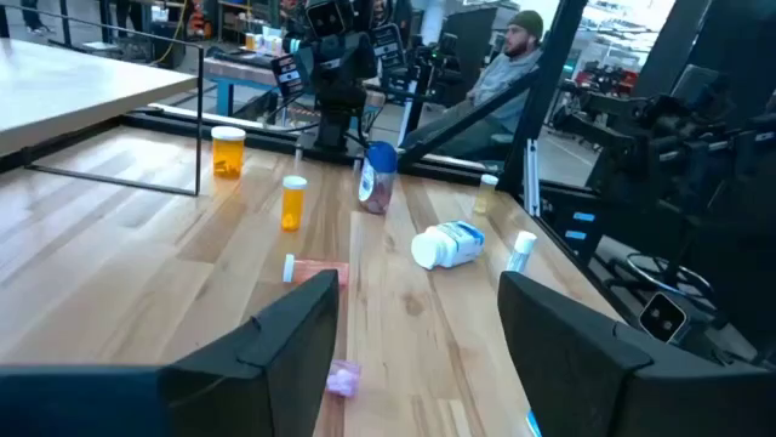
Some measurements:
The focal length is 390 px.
To nudge the pink bottle at pixel (300, 268) with the gripper, which way should the gripper head, left or right, from the camera's view?
left
If the camera photo were rotated 180 degrees, which side of the pink bottle at pixel (300, 268) would the white bottle at pixel (449, 244) appear on: right or left?
left
